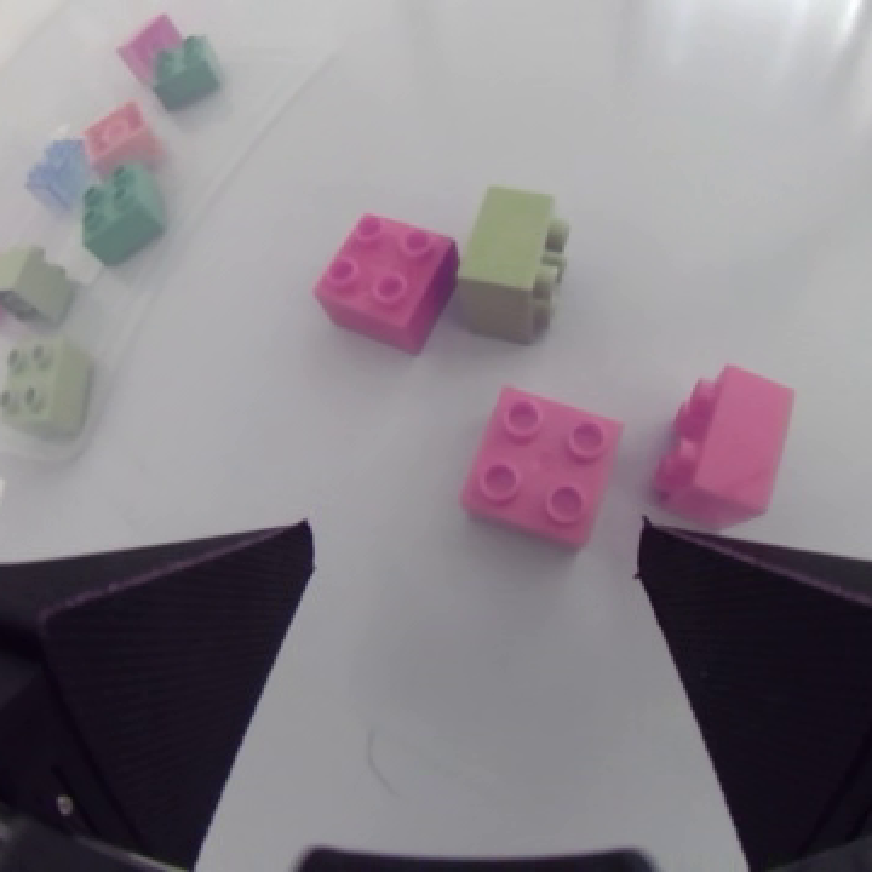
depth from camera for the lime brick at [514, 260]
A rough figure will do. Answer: 13 centimetres.
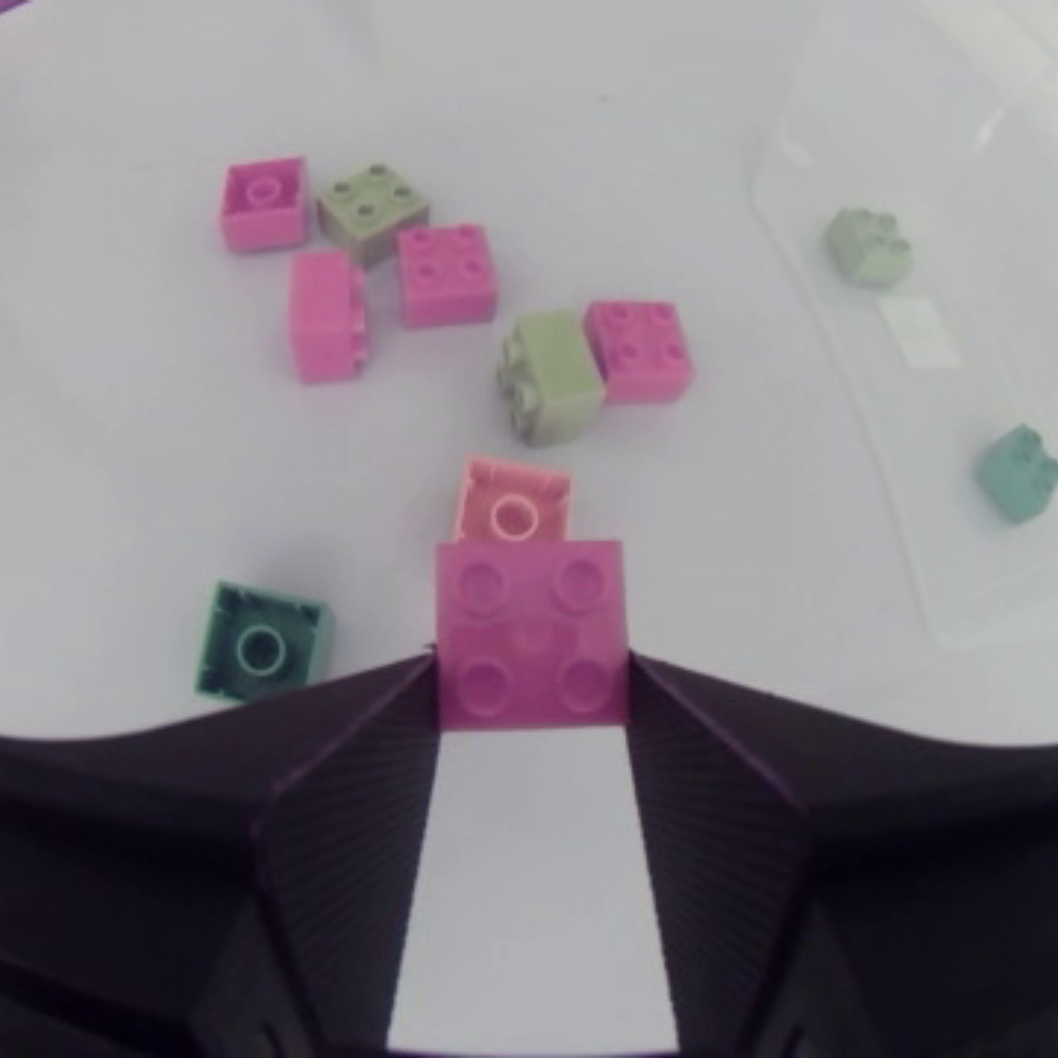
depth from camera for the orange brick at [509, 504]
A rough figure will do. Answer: 19 centimetres.
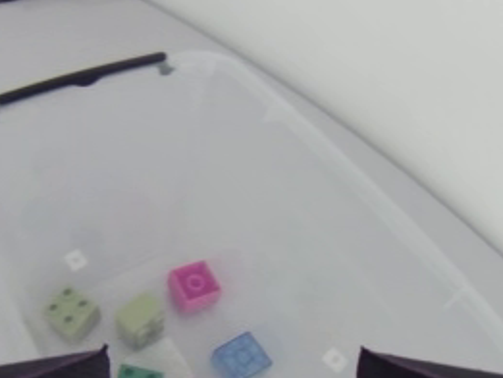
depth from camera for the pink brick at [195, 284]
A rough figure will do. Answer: 34 centimetres.
